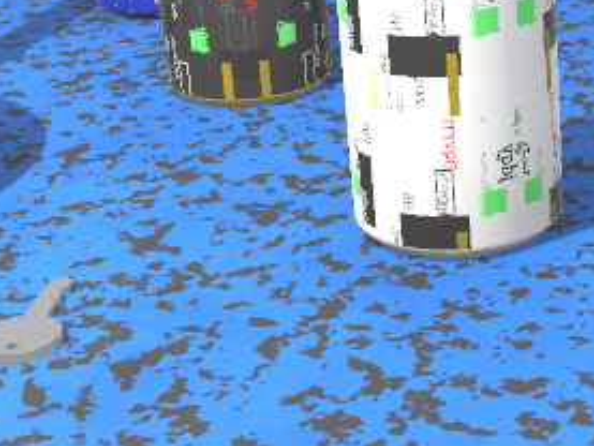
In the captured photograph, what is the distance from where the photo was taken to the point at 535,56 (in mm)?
527

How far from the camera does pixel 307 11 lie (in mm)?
699

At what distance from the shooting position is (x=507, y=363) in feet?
1.577

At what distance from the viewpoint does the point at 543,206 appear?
1.804 ft

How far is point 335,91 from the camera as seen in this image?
0.715 m

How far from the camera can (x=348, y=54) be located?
1.773ft
